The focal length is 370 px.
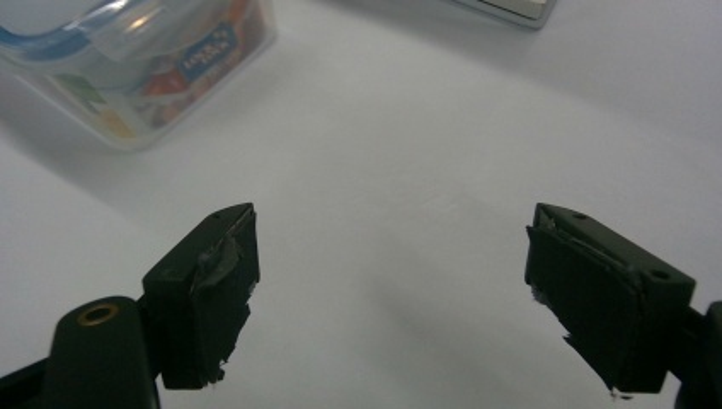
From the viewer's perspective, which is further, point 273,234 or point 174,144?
point 174,144

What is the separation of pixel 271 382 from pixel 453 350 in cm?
7.1

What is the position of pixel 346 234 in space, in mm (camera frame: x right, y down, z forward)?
(-6, 13, 165)

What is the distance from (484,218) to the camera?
0.554 feet

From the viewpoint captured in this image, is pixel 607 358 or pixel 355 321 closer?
pixel 607 358

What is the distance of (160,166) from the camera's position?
7.14 inches

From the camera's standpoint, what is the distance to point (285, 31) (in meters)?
0.224

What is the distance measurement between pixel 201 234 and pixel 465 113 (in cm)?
15.7

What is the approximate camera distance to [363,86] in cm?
20.4

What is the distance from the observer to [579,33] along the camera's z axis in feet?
0.734

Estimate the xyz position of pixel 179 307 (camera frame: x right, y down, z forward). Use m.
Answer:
(-0.031, 0.018, 0.064)

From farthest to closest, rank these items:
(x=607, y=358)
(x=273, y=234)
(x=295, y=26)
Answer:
(x=295, y=26) → (x=273, y=234) → (x=607, y=358)

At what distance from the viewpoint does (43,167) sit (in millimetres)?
180

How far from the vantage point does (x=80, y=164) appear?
0.181 m

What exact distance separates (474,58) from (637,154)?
3.89 inches

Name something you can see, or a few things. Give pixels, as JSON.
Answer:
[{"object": "container", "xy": [128, 69]}]

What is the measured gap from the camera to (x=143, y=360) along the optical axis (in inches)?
2.10

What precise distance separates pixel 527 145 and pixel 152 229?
0.184 metres
